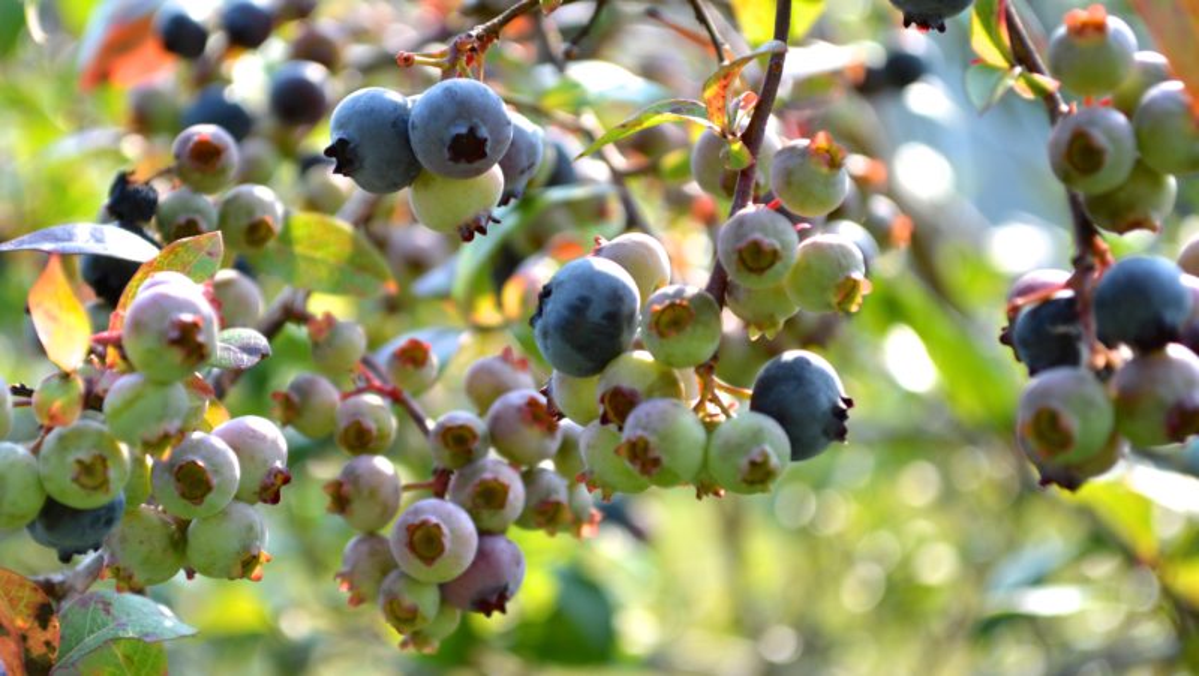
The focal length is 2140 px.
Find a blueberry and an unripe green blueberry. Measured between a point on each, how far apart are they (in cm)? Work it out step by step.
Blueberry: at (586, 315), depth ≈ 25.4 cm
Unripe green blueberry: at (170, 332), depth ≈ 23.9 cm
Offset in the image plane ≈ 4.6 cm
Depth offset = 25.4 − 23.9 = 1.5 cm
Distance = √(offset in the image plane² + depth offset²) = √(4.6² + 1.5²) = 4.8 cm
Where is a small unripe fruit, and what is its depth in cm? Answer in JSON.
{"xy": [83, 465], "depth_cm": 24.6}
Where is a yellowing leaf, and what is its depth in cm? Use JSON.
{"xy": [59, 317], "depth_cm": 24.8}
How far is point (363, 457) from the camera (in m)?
0.303
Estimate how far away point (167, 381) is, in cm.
24.2
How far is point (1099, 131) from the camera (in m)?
0.245
